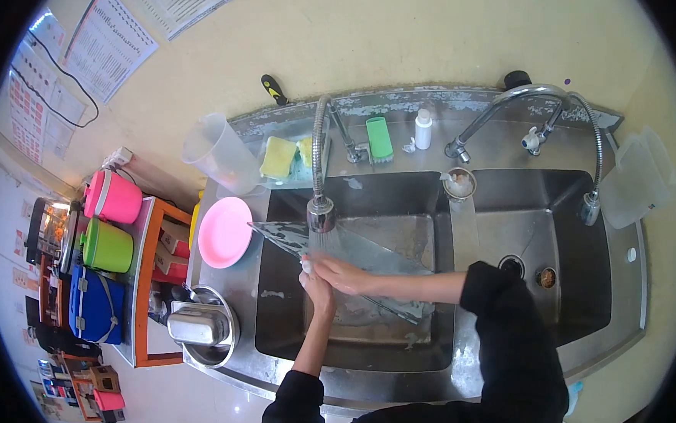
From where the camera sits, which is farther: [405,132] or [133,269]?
[133,269]

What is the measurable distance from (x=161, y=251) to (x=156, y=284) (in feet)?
2.30

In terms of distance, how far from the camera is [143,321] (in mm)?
702

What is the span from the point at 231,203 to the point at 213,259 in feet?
0.54

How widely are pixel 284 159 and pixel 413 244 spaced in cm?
51.1

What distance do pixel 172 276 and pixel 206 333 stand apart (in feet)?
3.38

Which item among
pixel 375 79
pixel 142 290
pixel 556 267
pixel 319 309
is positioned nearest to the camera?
pixel 319 309

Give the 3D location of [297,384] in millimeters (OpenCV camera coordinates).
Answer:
(-72, 303, 329)

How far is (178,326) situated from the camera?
399mm

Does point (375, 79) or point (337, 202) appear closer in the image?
point (375, 79)

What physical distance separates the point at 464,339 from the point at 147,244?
1.22 metres

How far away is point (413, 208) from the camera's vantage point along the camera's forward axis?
806 mm

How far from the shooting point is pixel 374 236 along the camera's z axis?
2.728 ft

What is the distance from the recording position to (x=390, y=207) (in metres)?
0.83

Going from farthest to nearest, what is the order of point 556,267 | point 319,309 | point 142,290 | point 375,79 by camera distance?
1. point 142,290
2. point 556,267
3. point 375,79
4. point 319,309

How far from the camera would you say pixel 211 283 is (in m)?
0.57

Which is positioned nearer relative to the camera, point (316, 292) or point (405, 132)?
point (316, 292)

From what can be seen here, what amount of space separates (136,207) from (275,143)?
92.6 cm

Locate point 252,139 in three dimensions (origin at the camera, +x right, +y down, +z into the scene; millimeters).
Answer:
(-272, -226, 686)

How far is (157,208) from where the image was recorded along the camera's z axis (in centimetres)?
88.5

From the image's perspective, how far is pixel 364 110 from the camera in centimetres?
56.8

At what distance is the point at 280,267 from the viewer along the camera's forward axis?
673 mm

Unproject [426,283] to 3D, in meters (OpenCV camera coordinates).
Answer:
(0.134, 0.110, 0.331)
